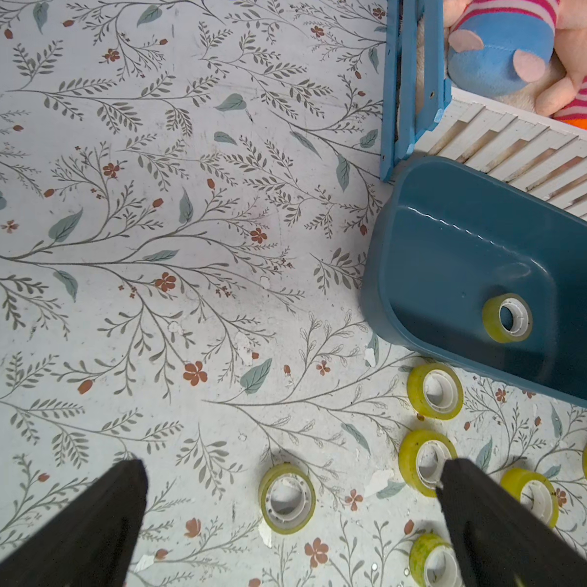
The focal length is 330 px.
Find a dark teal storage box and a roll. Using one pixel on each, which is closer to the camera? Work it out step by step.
Dark teal storage box: at (470, 241), depth ≈ 36.0 cm
Roll: at (434, 386), depth ≈ 31.2 cm
Comparison: 31.2 < 36.0
Closer to the camera: roll
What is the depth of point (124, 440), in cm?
24.6
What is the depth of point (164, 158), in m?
0.30
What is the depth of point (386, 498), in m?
0.28
